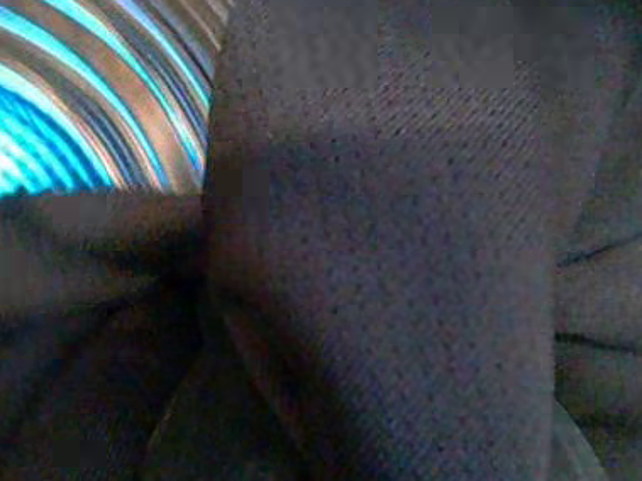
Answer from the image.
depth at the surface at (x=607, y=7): 8 cm
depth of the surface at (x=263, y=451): 6 cm
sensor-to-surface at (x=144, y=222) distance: 9 cm
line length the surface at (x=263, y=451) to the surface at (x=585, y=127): 5 cm
